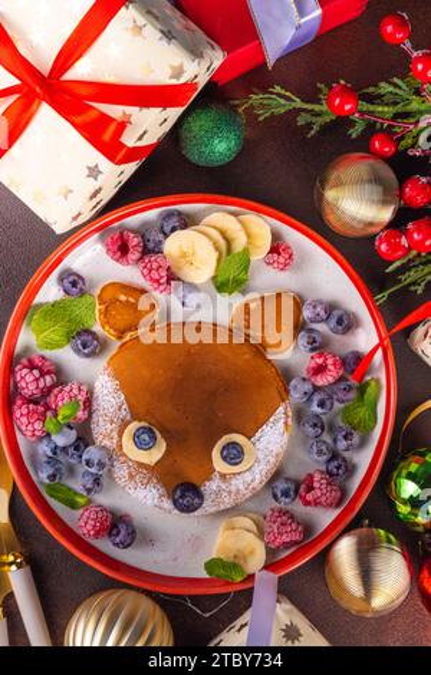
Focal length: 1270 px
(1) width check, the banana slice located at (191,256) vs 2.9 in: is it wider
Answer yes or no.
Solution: No.
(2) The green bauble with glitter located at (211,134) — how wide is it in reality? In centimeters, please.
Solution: 3.8 cm.
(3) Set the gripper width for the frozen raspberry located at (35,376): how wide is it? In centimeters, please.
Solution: 2.4 cm.
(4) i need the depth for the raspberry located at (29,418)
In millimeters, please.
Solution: 721 mm.
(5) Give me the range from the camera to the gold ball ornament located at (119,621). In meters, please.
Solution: 0.702 m.
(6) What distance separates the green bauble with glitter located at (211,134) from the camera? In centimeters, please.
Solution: 72.1 cm.
